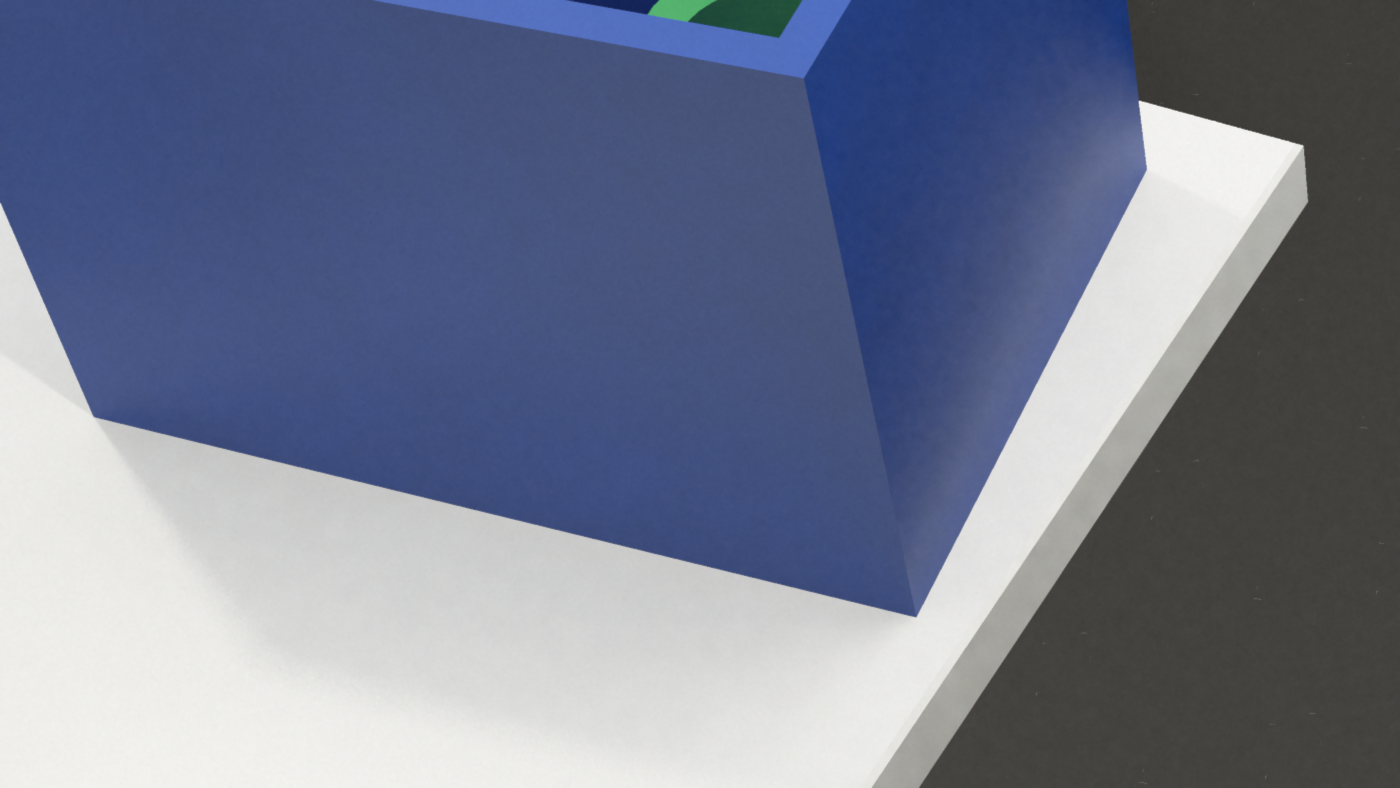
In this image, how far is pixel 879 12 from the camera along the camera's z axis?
3.238 ft

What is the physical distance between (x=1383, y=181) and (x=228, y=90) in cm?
151.6

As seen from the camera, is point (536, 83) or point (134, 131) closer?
point (536, 83)

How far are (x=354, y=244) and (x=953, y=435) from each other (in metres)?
0.188

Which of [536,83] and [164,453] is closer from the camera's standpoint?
[536,83]

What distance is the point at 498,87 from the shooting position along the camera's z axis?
100.7 centimetres

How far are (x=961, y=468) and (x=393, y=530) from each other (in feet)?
0.609

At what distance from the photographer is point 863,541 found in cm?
109.0

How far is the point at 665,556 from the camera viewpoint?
1.142 metres

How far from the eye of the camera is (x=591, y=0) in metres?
1.260

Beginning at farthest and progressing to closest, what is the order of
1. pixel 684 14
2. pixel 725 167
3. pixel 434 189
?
pixel 684 14
pixel 434 189
pixel 725 167

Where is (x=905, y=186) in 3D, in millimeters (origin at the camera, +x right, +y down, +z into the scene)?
(57, -58, 1029)

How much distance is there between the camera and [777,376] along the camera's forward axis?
104.9cm

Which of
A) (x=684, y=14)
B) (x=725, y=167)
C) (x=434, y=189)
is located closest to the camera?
(x=725, y=167)

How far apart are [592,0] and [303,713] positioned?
0.282m

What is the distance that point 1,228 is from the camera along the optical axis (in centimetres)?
130.3

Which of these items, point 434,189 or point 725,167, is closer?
point 725,167

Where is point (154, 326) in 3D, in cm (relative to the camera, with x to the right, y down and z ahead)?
(-17.4, -2.1, 117.2)

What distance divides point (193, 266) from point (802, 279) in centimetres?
22.3

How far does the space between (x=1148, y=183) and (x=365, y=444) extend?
27.3 centimetres

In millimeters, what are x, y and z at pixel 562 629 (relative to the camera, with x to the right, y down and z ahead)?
(-42, 72, 1129)

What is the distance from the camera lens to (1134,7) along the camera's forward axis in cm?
261.8

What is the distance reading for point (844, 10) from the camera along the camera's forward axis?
96.6cm
